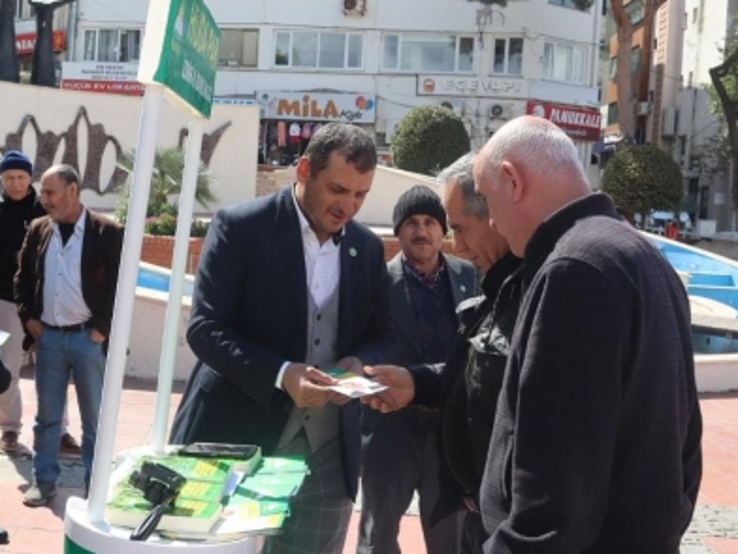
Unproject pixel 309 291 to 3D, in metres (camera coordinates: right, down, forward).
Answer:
(-0.18, 0.04, 3.34)

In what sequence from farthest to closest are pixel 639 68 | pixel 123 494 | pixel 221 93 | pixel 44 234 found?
1. pixel 639 68
2. pixel 221 93
3. pixel 44 234
4. pixel 123 494

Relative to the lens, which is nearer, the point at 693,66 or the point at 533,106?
the point at 533,106

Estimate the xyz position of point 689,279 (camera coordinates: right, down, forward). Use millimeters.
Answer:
(5746, 51, 19359)

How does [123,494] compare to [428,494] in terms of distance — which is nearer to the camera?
[123,494]

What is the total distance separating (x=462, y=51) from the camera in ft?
114

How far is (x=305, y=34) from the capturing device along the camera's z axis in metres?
35.3

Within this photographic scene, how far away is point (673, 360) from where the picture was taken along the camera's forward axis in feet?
7.25

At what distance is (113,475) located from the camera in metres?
2.73

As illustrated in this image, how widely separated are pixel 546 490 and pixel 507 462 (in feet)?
0.72

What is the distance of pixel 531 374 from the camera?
2182 mm

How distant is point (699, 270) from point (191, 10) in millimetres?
20018

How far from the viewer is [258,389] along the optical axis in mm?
3089

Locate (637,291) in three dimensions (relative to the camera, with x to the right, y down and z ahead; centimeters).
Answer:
(54, 3, 216)

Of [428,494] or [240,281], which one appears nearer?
[240,281]

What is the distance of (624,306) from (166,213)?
1552cm

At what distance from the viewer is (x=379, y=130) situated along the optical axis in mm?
34741

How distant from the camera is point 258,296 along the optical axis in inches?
128

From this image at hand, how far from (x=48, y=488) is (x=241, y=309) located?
9.17 feet

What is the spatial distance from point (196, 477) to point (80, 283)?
3.21 meters

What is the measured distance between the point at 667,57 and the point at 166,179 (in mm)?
29008

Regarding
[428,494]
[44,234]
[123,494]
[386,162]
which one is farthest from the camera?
[386,162]

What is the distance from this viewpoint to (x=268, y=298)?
10.7 feet
